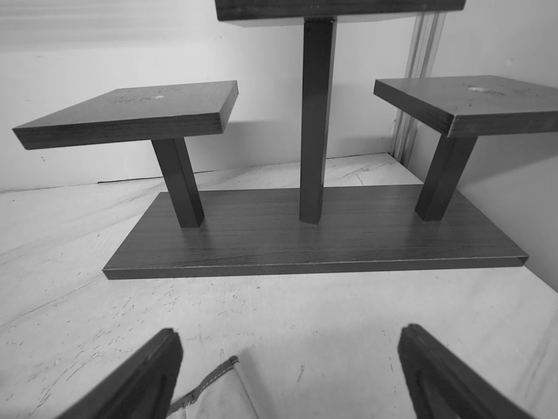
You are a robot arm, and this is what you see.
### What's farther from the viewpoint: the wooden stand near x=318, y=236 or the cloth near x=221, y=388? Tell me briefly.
The wooden stand is the more distant one.

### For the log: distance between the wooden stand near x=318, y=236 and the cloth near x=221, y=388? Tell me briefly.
About 173 mm apart.

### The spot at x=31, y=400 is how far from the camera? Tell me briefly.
187 mm from the camera.

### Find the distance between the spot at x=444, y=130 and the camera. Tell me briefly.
170 mm from the camera.

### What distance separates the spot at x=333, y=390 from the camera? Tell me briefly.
I'd estimate 179 mm.

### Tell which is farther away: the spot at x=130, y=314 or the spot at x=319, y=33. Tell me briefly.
The spot at x=130, y=314 lies farther out.

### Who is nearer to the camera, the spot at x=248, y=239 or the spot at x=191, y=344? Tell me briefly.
The spot at x=191, y=344 is closer.

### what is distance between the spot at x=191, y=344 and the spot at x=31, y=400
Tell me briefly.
Looks like 115 mm.

